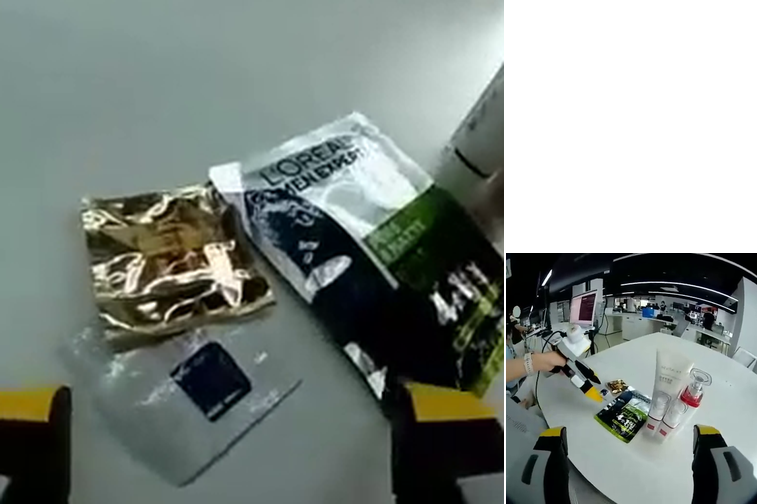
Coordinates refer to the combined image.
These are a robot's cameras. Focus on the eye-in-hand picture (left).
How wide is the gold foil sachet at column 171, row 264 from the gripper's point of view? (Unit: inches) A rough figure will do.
2 inches
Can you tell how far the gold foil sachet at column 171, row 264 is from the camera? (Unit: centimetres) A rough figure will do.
15 centimetres
